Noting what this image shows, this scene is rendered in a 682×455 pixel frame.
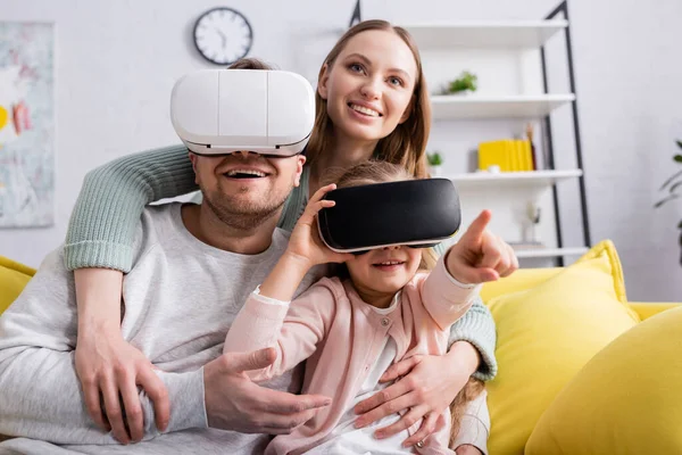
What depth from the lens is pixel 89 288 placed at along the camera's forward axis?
100cm

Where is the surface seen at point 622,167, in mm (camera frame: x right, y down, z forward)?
(1552, -329, 3467)

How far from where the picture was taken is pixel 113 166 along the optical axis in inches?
45.9

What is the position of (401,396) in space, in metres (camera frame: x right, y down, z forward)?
(0.10, 0.28, 1.04)

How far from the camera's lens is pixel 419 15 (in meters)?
3.44

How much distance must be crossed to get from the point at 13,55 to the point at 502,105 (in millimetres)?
2500

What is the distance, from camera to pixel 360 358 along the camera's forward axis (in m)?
1.06

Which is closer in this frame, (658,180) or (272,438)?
(272,438)

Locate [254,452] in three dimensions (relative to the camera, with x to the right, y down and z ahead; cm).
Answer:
(-15, 39, 108)

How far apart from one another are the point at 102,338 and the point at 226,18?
8.80 ft

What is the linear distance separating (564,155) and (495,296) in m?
2.17

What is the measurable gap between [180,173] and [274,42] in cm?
230

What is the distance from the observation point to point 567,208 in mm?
3449

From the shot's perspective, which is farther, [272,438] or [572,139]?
[572,139]

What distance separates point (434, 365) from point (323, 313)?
211 mm

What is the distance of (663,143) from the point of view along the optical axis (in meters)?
3.49

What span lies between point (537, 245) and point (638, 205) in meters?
0.73

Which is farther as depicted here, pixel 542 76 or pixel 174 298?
pixel 542 76

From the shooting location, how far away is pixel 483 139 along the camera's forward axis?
136 inches

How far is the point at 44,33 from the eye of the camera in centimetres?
318

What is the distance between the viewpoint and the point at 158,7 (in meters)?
3.28
